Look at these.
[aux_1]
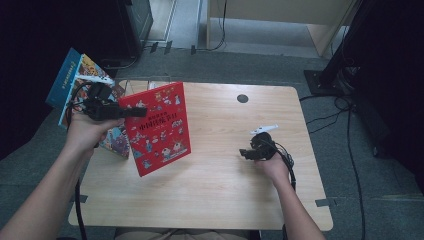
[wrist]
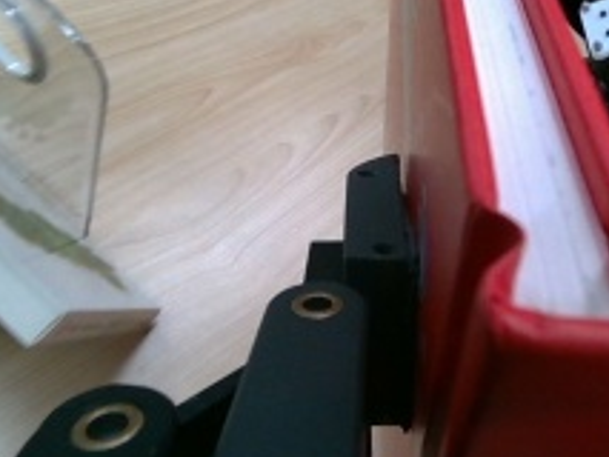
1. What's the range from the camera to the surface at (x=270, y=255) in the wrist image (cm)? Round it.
Around 38 centimeters.
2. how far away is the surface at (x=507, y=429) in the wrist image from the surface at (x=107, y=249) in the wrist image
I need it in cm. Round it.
Around 32 centimeters.
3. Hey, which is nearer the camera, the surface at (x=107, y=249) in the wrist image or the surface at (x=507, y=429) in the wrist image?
The surface at (x=507, y=429) in the wrist image.
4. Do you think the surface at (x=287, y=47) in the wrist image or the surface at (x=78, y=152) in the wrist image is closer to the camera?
The surface at (x=78, y=152) in the wrist image.
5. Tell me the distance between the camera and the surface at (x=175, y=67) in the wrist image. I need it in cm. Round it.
Around 43 centimeters.
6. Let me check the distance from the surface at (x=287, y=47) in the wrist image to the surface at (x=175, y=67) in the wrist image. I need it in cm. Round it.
Around 9 centimeters.
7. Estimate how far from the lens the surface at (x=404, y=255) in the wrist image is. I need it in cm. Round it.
Around 9 centimeters.
